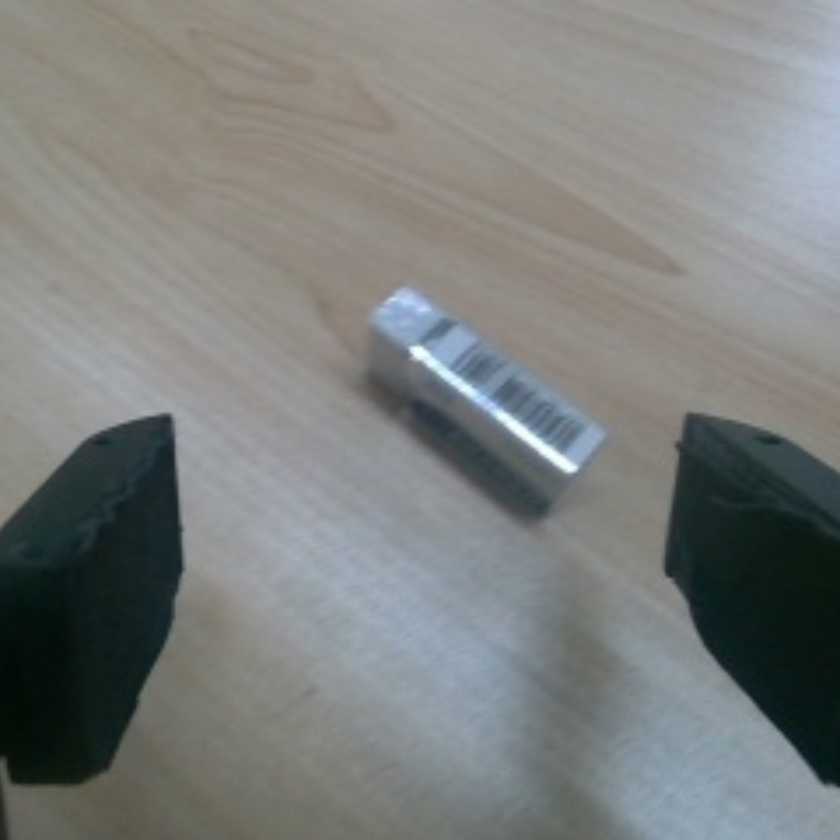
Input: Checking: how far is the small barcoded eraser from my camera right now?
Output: 12.7 cm
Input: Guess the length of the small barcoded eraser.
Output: 4.2 cm
